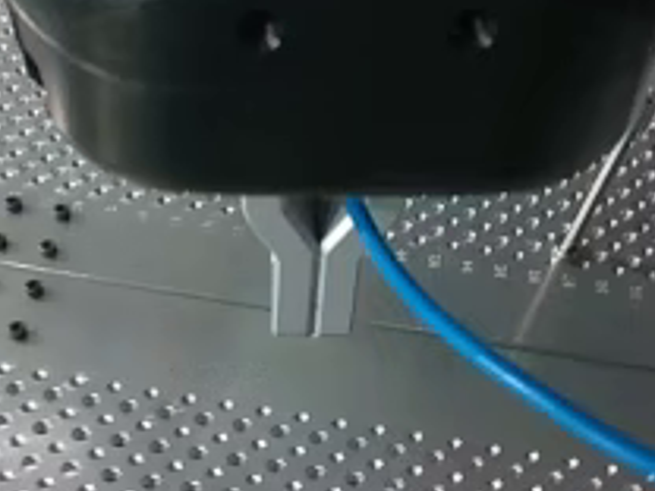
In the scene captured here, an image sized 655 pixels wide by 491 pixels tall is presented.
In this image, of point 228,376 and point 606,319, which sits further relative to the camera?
point 606,319

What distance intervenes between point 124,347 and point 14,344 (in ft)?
0.194

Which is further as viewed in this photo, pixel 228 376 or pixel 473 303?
pixel 473 303

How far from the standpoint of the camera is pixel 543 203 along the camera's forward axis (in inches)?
24.80

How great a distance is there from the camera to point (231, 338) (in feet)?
1.721

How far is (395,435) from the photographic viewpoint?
1.638 feet

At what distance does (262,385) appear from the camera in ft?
1.666

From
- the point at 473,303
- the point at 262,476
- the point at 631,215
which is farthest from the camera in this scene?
the point at 631,215

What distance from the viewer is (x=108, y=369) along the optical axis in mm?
500

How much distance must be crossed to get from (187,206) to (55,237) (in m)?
0.083

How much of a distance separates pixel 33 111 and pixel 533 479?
1.267 ft

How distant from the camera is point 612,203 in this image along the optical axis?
2.090 ft

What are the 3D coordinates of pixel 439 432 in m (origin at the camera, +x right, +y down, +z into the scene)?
(0.058, 0.098, 0.504)

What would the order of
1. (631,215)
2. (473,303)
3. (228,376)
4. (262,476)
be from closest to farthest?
1. (262,476)
2. (228,376)
3. (473,303)
4. (631,215)

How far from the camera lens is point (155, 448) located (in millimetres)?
479

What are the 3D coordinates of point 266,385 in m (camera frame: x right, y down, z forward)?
(-0.033, 0.075, 0.508)

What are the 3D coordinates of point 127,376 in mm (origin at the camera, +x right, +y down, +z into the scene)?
(-106, 69, 500)

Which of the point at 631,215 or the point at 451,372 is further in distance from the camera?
the point at 631,215

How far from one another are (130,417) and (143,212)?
144mm

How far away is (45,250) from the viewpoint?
0.545m

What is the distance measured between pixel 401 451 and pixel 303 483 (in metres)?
0.056

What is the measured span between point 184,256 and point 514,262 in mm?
200

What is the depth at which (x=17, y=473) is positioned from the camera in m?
0.454
